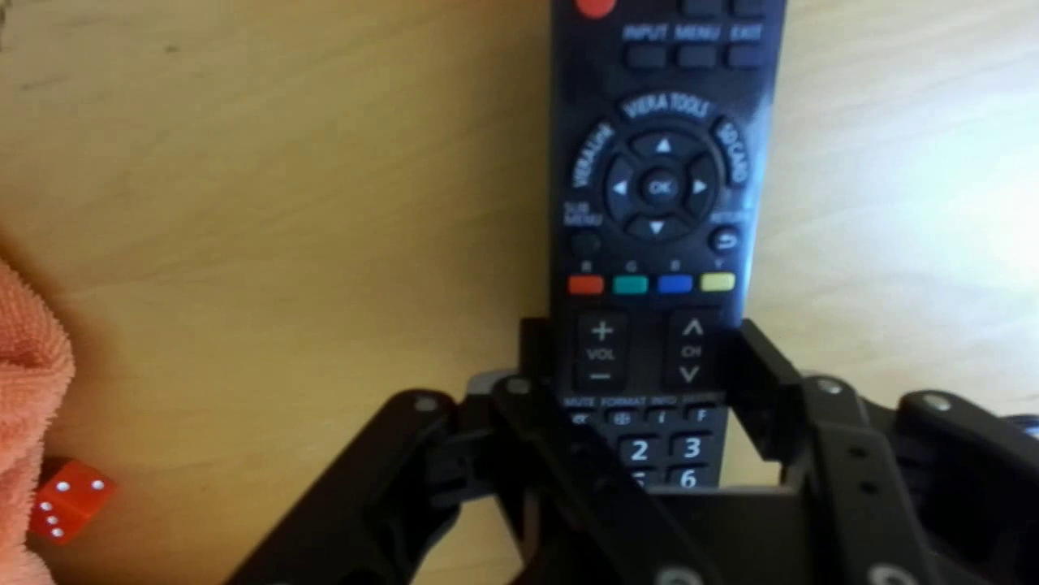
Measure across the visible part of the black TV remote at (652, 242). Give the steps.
Actual size: about 4.7 cm
Edge pixels: (552, 241), (753, 244)
Size in pixels = sqrt((753 - 552)^2 + (244 - 241)^2) = 201 px
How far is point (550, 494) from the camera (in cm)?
9.0
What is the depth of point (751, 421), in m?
0.15
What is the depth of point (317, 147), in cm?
15.5
